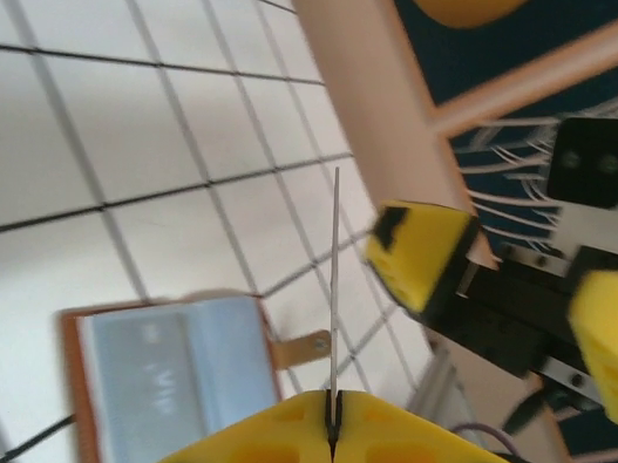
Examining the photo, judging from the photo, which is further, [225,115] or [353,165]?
[353,165]

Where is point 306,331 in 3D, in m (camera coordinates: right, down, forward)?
(-0.002, 0.089, 0.412)

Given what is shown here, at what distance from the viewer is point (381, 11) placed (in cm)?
62.5

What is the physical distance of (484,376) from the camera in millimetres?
664

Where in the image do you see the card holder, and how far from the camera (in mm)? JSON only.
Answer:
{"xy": [170, 372], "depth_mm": 274}

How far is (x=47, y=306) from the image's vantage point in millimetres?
239

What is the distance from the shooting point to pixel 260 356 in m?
0.345

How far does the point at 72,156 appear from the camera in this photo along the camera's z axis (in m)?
0.279

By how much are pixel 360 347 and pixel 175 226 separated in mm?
247

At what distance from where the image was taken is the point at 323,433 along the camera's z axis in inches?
2.83

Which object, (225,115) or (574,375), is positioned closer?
(574,375)

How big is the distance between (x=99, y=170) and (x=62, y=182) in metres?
0.027

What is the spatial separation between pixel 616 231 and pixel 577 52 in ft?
1.399

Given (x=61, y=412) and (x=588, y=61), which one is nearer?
(x=61, y=412)

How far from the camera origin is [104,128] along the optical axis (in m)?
0.306

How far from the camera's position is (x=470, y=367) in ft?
2.204

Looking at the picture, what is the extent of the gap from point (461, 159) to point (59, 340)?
0.526 meters

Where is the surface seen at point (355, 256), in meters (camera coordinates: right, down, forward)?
(0.055, 0.029, 0.537)
